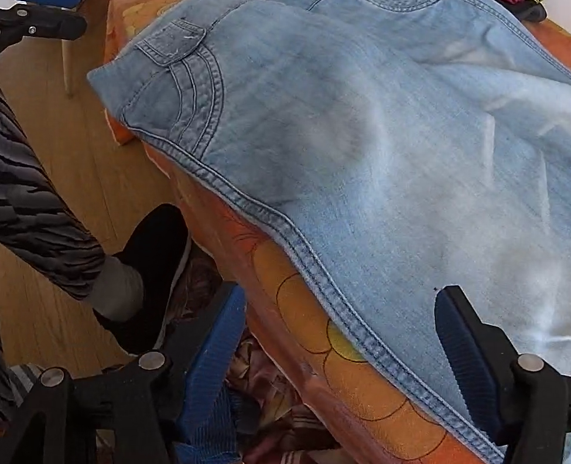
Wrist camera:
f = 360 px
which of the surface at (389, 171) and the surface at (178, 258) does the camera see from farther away The surface at (178, 258).
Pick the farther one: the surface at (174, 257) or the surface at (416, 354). The surface at (174, 257).
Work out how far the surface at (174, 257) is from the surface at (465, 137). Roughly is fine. 42 cm.
